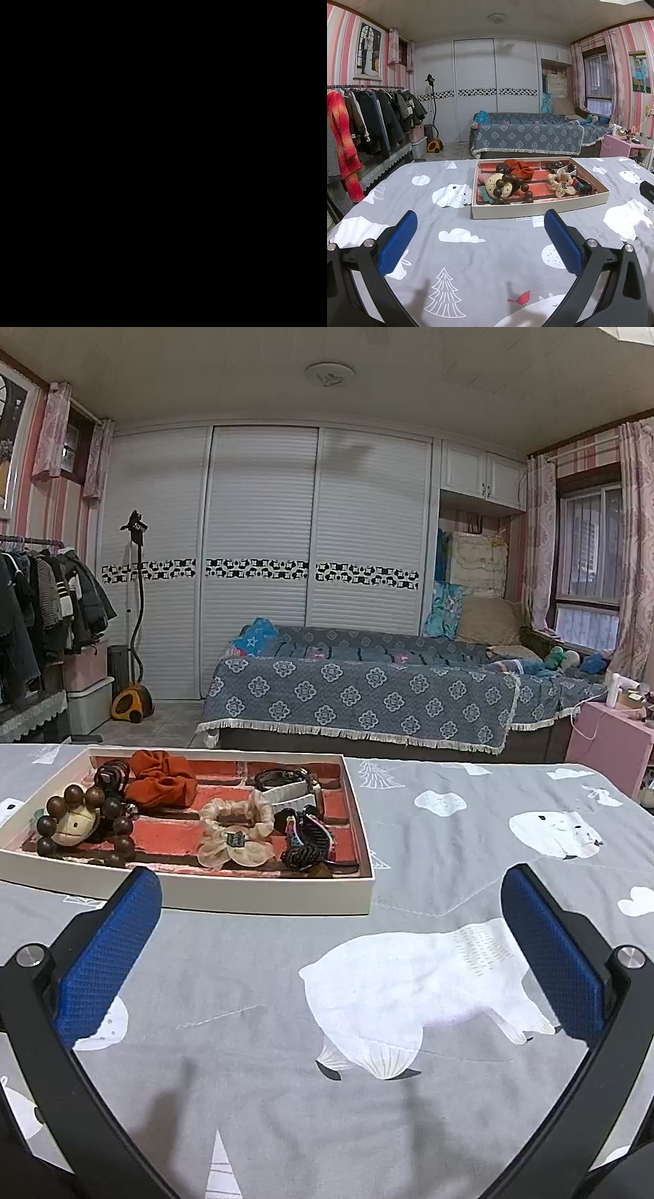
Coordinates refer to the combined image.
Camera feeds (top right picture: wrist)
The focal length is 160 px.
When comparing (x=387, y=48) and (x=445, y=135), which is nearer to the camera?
(x=387, y=48)

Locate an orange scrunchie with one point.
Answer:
(519,168)

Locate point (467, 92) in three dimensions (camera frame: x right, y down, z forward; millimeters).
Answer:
(-499, -1610, 3247)

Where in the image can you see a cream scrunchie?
(561,182)

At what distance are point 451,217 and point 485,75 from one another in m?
3.517

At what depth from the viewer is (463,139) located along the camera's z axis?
3639mm

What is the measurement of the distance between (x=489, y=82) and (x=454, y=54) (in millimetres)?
1073

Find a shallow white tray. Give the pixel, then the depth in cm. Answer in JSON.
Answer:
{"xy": [540, 210], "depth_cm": 29.2}

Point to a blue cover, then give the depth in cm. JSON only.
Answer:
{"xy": [529, 137], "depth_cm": 162.9}

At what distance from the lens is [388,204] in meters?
0.313

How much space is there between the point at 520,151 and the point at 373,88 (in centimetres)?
208.2

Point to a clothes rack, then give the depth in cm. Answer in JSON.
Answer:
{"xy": [354, 125], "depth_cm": 91.6}

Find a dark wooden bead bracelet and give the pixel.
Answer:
(511, 187)

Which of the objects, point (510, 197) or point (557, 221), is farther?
point (510, 197)

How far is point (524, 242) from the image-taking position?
0.237 m

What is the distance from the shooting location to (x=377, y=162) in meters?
1.529

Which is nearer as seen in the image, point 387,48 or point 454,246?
point 454,246

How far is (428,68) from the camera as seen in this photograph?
292.0cm

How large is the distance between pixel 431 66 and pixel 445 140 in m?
1.869

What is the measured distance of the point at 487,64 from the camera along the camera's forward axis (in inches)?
118.41

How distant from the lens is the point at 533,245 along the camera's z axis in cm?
22.8

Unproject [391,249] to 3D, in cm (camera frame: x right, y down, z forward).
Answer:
(-5.0, 4.5, 5.8)

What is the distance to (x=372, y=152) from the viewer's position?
4.446 ft
